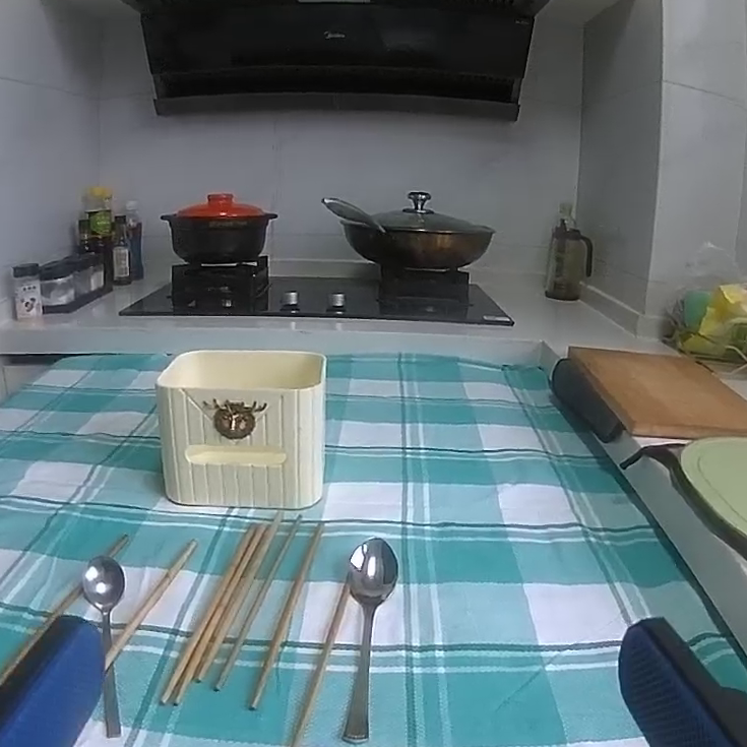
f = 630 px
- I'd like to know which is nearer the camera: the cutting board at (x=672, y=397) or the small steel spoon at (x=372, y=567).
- The small steel spoon, I think.
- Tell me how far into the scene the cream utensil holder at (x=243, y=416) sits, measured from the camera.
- I'd estimate 22.3 in.
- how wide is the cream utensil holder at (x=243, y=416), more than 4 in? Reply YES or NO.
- YES
